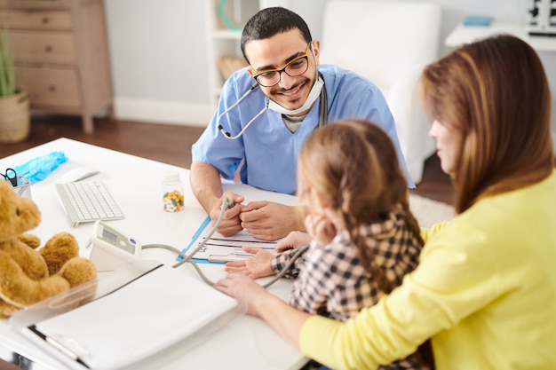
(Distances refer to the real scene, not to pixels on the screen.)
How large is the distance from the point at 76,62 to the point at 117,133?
20.6 inches

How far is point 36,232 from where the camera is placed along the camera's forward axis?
1.42 metres

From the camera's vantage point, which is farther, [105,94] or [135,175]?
[105,94]

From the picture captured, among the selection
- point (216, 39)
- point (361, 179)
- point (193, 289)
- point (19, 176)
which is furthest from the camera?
point (216, 39)

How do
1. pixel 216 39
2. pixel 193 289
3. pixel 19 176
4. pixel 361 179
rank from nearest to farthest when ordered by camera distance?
pixel 361 179 → pixel 193 289 → pixel 19 176 → pixel 216 39

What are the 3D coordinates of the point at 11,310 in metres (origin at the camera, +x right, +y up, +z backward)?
(-0.46, -0.22, -1.07)

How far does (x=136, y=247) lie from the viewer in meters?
1.27

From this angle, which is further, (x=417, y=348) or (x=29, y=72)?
(x=29, y=72)

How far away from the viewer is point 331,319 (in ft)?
3.34

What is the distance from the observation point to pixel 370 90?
1.66 meters

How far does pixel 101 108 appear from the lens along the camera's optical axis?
4.29 m

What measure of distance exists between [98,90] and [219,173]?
2.73 metres

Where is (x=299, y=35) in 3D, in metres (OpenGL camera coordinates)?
(0.06, 0.38, -1.57)

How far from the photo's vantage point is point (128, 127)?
167 inches

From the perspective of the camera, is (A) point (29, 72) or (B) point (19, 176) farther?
(A) point (29, 72)

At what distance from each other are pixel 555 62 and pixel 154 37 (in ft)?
8.30

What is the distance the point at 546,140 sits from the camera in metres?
0.97

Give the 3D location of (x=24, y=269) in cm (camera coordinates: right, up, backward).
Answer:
(-45, -15, -109)

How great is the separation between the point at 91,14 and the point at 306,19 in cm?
143

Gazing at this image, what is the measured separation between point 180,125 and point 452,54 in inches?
135

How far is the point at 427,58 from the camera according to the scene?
3.28 meters

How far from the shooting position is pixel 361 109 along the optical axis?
1.63m

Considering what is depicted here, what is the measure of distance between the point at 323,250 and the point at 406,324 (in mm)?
170
